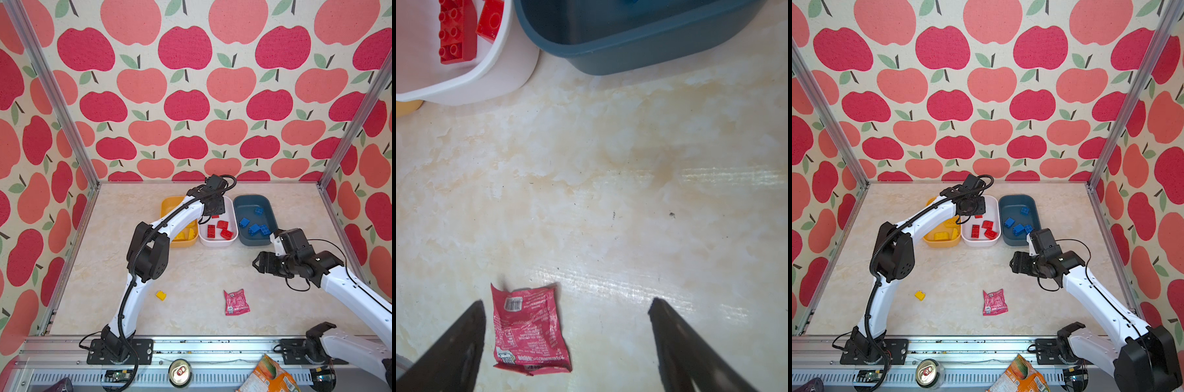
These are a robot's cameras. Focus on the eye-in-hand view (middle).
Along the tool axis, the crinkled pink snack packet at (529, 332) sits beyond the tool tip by 6.6 centimeters.
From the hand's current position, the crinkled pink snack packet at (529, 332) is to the left.
